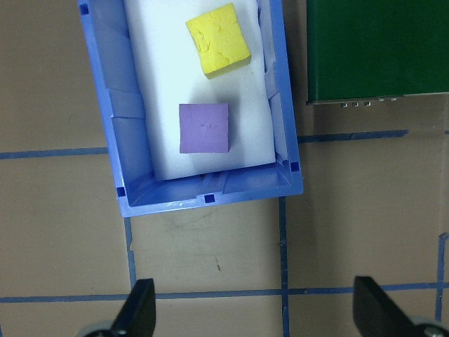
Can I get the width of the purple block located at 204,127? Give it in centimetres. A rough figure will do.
6 cm
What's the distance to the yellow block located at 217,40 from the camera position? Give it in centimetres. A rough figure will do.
38 cm
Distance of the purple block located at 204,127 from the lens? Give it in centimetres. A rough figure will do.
39 cm
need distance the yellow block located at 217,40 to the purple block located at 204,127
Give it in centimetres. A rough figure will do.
10 cm
